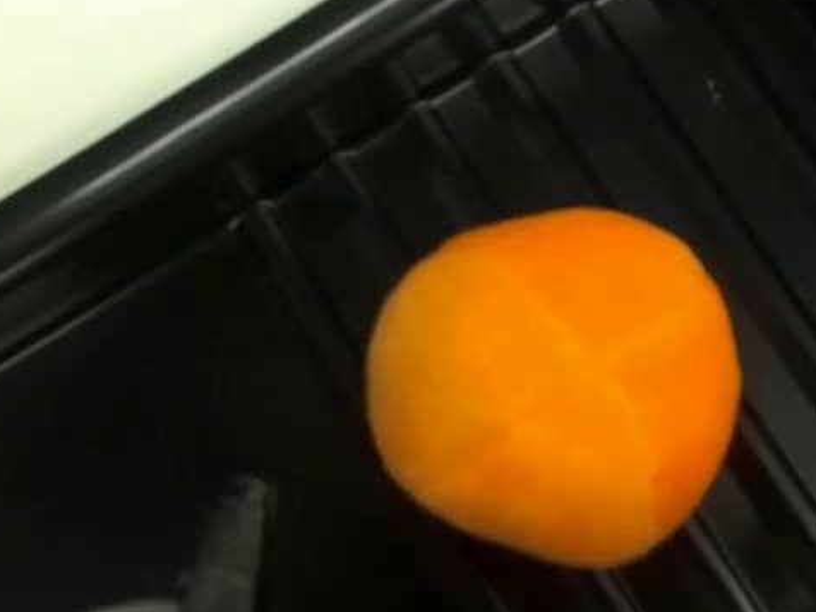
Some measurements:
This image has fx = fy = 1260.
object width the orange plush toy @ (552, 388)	2.2 inches.
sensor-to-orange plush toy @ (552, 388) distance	6.9 inches.
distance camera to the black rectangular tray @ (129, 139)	8.1 inches.
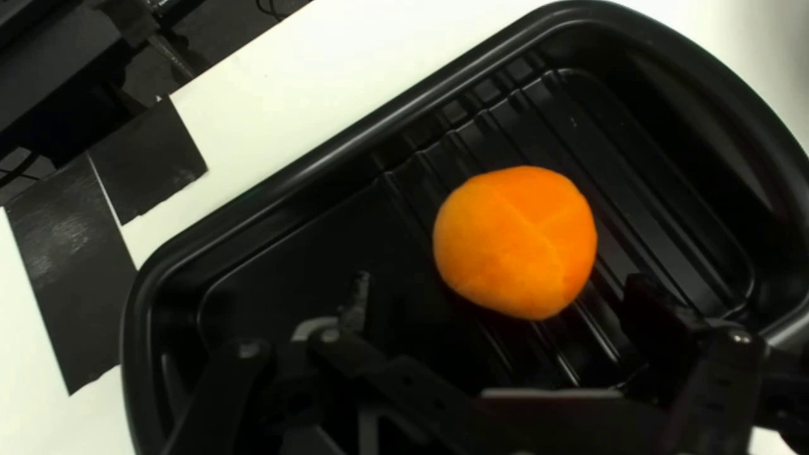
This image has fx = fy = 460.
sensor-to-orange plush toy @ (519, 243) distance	5.8 inches.
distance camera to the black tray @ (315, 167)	7.2 inches.
